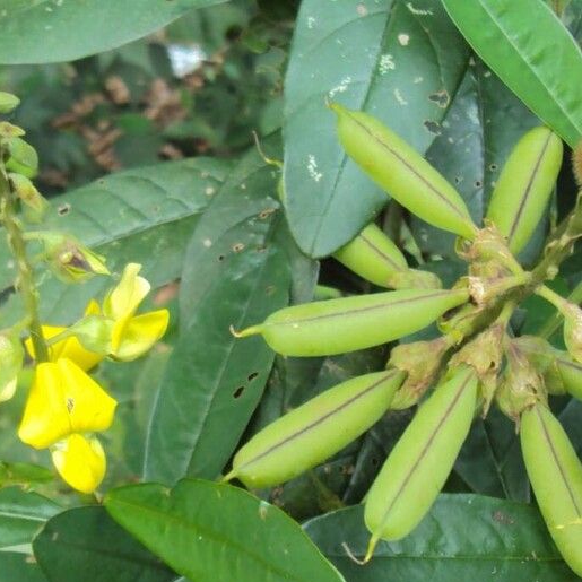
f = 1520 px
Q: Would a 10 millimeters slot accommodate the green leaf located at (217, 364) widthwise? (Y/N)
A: N
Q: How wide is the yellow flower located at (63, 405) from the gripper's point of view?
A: About 19 millimeters
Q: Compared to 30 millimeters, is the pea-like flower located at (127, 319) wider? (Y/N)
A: N
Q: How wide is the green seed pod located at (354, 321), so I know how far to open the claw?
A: About 10 millimeters
